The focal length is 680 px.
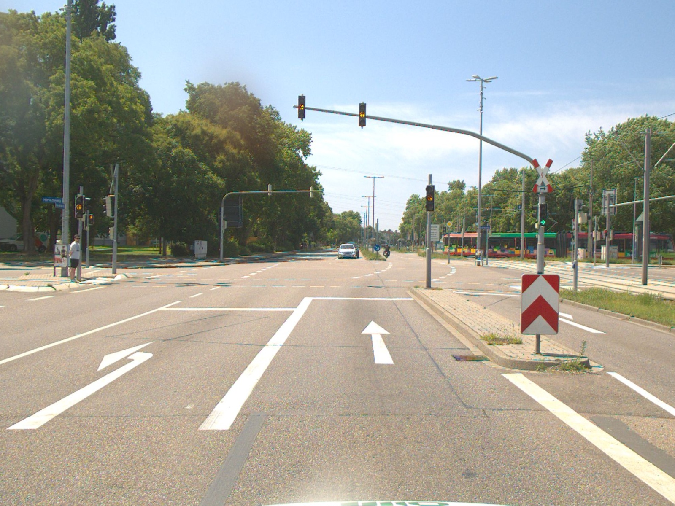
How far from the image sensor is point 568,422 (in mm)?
5956

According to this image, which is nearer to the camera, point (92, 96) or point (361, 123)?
point (361, 123)

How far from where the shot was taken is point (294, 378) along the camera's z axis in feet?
25.6

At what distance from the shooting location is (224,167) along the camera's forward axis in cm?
5630

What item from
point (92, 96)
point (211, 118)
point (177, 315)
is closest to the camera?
point (177, 315)

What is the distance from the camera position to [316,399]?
6787mm

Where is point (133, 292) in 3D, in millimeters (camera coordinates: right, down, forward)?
(-6392, 1162, 21583)

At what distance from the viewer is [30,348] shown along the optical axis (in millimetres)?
9924

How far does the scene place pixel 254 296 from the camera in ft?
63.7

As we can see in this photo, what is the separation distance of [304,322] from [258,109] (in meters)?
55.3

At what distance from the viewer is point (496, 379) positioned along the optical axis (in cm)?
771

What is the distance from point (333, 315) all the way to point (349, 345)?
4.40 metres

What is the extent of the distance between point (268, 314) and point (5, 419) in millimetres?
8705

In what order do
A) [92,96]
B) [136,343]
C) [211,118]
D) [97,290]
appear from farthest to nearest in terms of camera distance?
1. [211,118]
2. [92,96]
3. [97,290]
4. [136,343]

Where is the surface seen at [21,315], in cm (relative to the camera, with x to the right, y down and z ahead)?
(-681, 128, 1492)

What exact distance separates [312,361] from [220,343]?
2229 mm

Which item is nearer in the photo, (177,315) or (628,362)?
(628,362)

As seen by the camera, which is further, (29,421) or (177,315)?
(177,315)

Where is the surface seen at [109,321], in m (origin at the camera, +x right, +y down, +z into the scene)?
(-4.47, 1.28, 13.50)

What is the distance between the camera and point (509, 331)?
10996mm

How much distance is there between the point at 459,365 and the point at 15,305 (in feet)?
41.6

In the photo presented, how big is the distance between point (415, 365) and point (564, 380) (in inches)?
70.7

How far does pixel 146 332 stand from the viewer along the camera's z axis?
1181 centimetres
